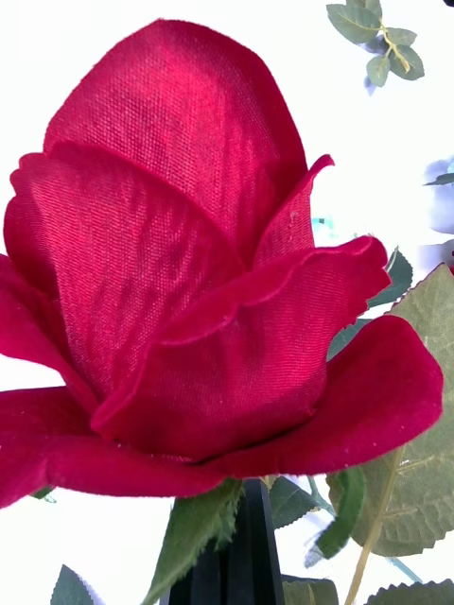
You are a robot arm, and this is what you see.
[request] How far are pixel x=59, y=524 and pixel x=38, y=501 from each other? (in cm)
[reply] Approximately 2.0 centimetres.
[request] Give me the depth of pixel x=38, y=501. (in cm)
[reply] Pixel x=38, y=501 sits about 24.0 centimetres away.
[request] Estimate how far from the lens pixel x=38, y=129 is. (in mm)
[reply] I'd estimate 292 millimetres.
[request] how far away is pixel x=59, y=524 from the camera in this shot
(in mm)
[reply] About 240 millimetres from the camera.
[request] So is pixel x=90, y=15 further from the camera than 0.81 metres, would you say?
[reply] No.
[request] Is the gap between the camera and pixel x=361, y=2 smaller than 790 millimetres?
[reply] Yes.
